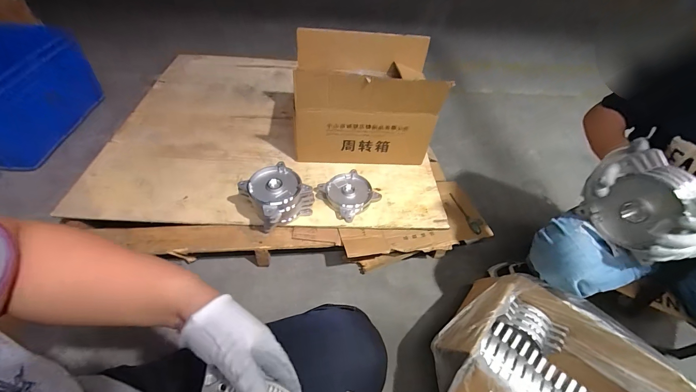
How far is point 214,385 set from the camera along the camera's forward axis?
290 mm

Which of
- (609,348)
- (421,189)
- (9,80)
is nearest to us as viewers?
(609,348)

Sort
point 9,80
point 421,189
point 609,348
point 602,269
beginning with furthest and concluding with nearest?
point 9,80 → point 421,189 → point 609,348 → point 602,269

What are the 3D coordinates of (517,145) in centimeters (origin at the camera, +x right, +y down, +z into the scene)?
(69.6, -20.9, 127.5)

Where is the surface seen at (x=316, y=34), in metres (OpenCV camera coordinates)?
(-0.093, -0.480, 0.927)

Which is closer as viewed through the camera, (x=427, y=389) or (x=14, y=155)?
(x=427, y=389)

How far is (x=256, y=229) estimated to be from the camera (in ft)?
2.780

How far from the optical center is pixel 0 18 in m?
1.223

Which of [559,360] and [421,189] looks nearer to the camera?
[559,360]

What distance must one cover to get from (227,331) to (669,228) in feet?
2.200

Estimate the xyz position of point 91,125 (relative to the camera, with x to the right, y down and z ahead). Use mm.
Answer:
(-962, -265, 1168)

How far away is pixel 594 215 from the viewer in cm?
59.1

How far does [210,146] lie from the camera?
1.044 m

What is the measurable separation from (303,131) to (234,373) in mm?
765

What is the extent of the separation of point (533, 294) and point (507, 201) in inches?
19.73

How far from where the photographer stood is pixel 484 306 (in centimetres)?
66.7

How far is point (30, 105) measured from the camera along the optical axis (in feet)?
3.576

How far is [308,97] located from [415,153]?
38.4 centimetres

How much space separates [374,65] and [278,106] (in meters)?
0.403

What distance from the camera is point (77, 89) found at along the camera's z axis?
117.2cm

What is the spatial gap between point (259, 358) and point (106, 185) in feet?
2.859

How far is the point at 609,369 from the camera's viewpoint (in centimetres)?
63.3

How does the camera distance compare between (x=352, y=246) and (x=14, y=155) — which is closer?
(x=352, y=246)
